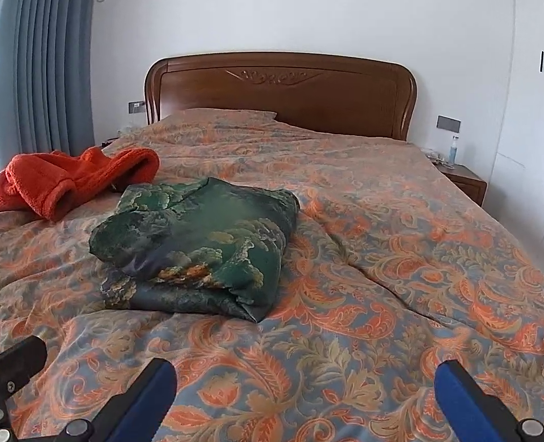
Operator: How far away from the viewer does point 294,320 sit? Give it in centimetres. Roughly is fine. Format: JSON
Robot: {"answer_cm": 38}
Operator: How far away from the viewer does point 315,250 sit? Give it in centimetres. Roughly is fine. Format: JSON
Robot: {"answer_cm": 56}
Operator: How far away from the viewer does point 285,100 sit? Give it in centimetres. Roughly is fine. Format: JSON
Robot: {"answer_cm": 183}
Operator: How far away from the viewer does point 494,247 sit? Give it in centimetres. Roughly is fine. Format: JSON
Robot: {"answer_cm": 57}
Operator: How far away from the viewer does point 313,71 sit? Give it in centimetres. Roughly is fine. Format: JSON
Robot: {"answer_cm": 175}
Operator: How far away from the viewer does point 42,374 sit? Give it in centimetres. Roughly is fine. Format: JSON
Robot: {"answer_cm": 29}
